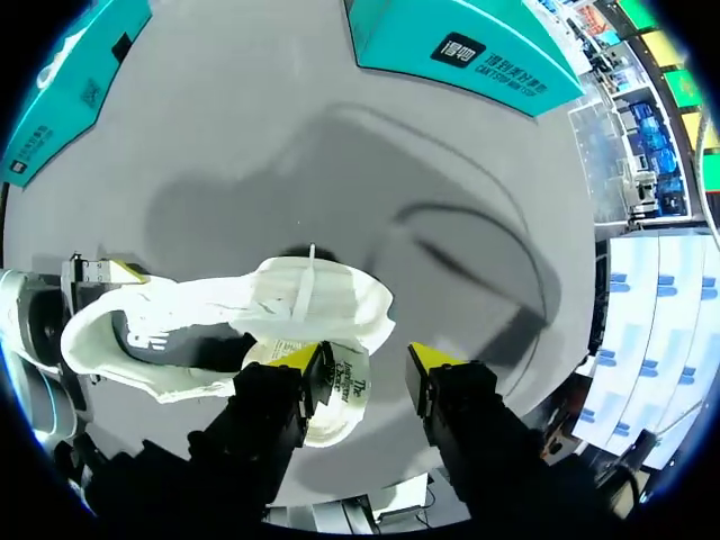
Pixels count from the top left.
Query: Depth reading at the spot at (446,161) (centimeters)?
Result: around 26.1 cm
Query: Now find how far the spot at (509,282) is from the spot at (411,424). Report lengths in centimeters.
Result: around 24.0 cm
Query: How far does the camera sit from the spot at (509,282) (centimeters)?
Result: around 29.6 cm
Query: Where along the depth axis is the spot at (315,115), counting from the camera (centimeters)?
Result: around 21.7 cm
